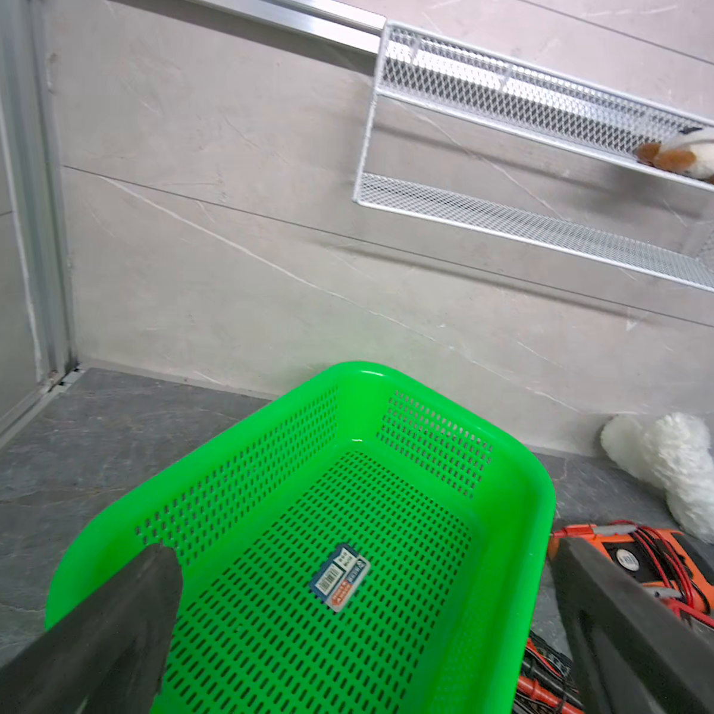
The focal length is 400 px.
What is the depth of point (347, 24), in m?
0.389
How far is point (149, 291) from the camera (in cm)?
52.2
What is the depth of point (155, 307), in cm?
53.1
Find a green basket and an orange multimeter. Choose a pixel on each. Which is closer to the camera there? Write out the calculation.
Green basket: pixel (365, 464), depth ~ 48.8 cm
Orange multimeter: pixel (654, 554), depth ~ 41.9 cm
Compare the depths: 41.9 < 48.8
Answer: orange multimeter
